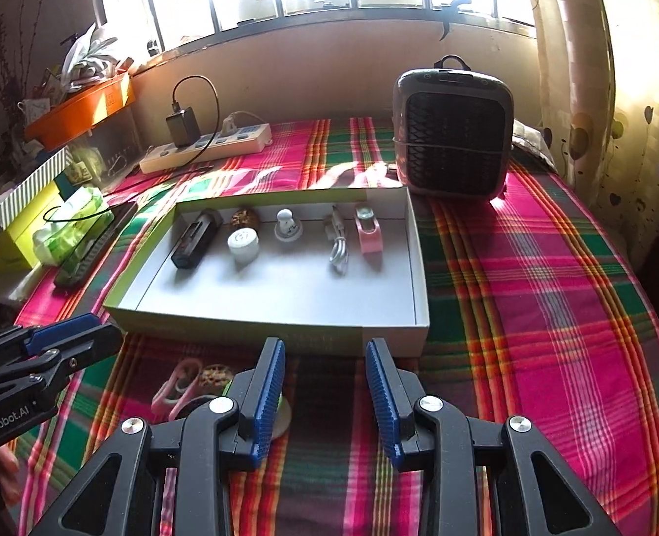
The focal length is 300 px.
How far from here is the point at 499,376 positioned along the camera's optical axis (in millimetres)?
163

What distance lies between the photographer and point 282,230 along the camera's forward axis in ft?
0.864

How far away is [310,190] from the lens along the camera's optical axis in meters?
0.269

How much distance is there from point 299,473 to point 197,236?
22.2 cm

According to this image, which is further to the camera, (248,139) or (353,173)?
(248,139)

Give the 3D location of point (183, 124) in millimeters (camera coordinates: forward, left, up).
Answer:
(435, 250, 247)

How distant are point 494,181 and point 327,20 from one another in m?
0.439

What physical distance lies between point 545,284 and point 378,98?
18.46 inches

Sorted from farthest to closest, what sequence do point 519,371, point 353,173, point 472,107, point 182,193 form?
point 182,193 → point 353,173 → point 472,107 → point 519,371

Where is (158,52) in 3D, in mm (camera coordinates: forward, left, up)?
(470, 381, 487)

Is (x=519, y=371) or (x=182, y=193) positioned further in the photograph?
(x=182, y=193)

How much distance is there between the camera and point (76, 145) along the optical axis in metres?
0.414

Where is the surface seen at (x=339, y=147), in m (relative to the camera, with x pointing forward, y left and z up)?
(0.423, -0.015, 0.177)

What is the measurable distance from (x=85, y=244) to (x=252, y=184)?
0.889ft

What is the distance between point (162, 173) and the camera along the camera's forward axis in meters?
0.459

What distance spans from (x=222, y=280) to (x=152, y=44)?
0.633 m

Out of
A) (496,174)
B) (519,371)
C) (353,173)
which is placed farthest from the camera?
(353,173)

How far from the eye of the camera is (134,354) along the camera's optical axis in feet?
0.664

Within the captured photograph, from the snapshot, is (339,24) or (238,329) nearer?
(238,329)

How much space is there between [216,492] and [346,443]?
121 millimetres

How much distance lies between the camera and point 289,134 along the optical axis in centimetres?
49.2

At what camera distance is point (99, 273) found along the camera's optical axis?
0.933 feet

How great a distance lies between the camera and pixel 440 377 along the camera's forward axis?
6.69 inches
